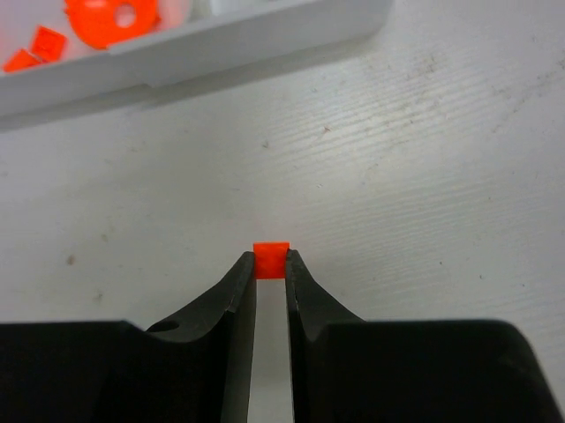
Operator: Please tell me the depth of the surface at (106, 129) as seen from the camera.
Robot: about 7.7 in
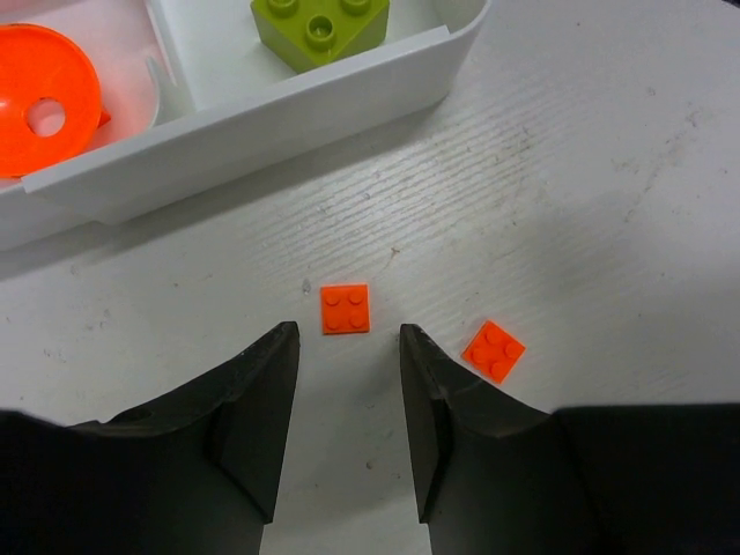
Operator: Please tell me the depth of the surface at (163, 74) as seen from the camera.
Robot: about 4.9 in
